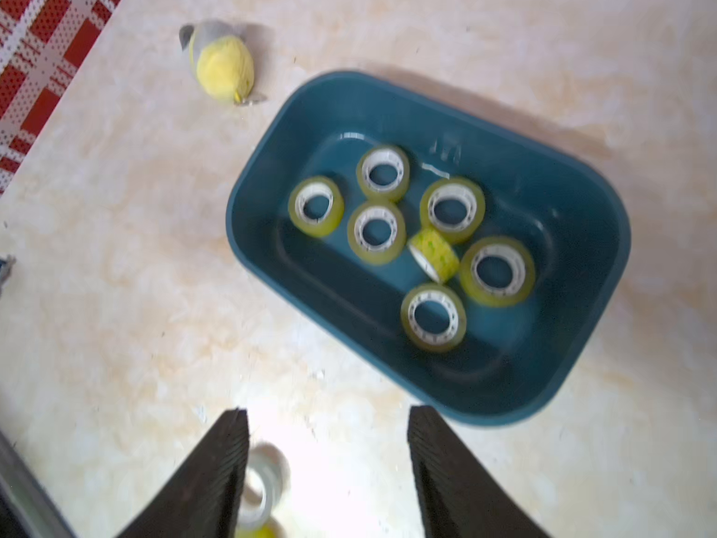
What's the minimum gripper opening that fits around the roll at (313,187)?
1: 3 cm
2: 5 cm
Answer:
2
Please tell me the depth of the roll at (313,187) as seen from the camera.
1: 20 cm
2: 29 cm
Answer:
2
